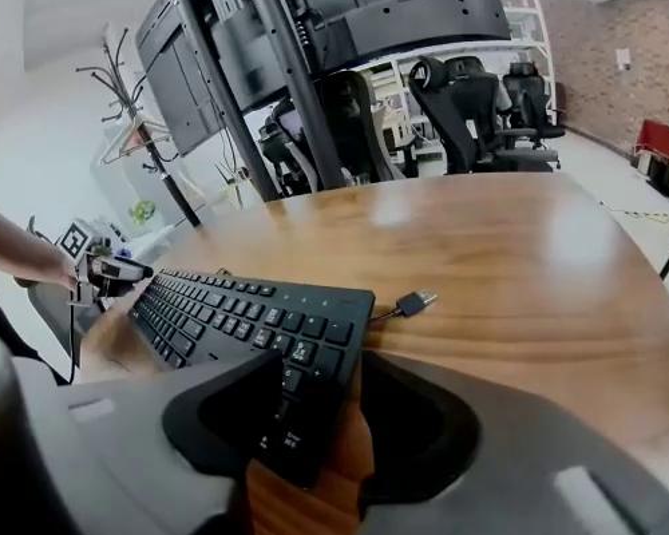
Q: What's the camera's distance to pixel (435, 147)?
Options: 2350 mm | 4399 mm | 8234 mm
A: 2350 mm
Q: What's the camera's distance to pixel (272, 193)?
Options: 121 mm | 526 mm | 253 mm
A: 526 mm
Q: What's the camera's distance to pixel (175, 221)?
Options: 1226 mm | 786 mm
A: 1226 mm
